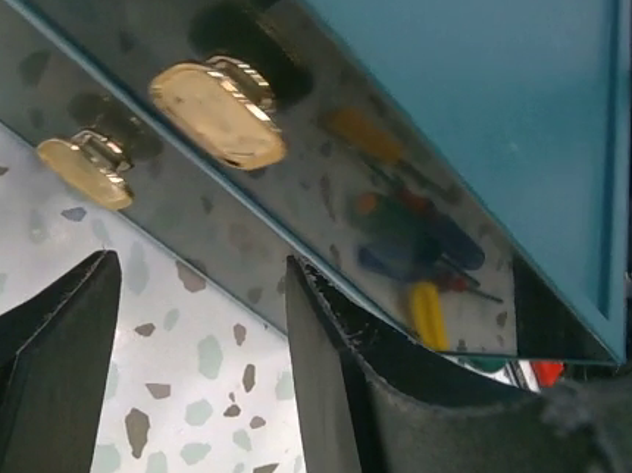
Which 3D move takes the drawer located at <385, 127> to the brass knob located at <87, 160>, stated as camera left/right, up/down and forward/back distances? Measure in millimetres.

left 92 mm, down 8 mm and forward 55 mm

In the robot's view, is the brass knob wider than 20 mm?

yes

